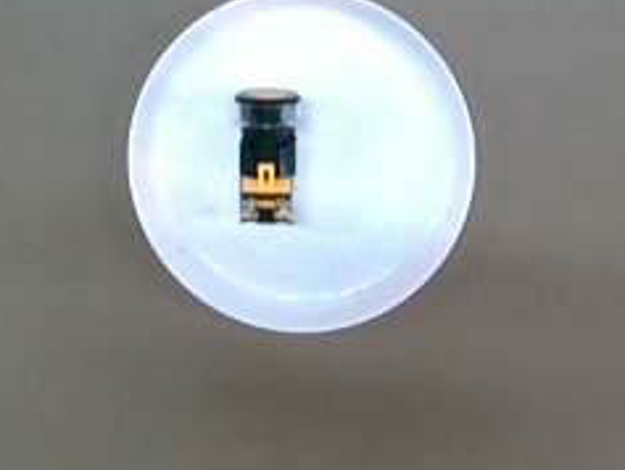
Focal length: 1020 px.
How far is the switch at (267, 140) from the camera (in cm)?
53.3
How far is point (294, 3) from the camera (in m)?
0.538
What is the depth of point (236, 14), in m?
0.537
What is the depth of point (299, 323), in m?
0.566
